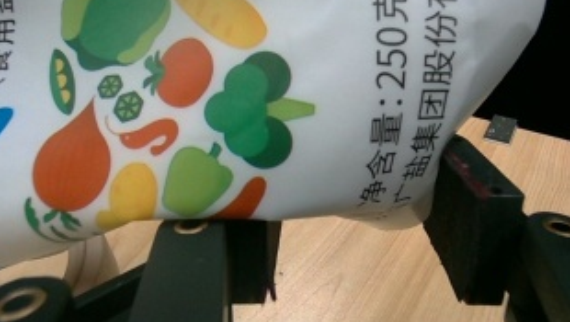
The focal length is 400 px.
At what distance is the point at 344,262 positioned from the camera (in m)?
0.23

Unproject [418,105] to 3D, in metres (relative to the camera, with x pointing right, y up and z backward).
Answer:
(0.023, 0.009, -0.067)

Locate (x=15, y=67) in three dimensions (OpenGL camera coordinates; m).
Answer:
(-0.044, 0.015, -0.067)

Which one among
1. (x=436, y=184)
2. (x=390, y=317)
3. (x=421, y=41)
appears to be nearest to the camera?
(x=421, y=41)

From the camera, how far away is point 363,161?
69 millimetres

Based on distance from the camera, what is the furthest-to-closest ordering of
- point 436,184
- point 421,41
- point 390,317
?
1. point 390,317
2. point 436,184
3. point 421,41

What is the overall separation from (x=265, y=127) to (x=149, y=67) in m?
0.02

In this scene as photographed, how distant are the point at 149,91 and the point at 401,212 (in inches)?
2.13

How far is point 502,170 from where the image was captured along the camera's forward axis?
28.7cm

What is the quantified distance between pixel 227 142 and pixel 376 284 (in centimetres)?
17.1

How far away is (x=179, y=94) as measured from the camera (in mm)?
66

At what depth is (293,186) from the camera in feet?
0.23

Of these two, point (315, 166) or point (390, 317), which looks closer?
point (315, 166)

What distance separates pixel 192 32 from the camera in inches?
2.51

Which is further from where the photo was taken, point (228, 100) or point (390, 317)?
point (390, 317)

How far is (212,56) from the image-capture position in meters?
0.06

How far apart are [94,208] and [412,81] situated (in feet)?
0.19

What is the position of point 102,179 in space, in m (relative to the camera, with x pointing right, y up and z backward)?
(-0.031, -0.003, -0.070)

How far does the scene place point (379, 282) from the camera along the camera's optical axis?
0.702ft

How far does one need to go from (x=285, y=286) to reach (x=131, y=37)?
17.6 centimetres

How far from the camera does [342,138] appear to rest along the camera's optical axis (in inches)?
2.63
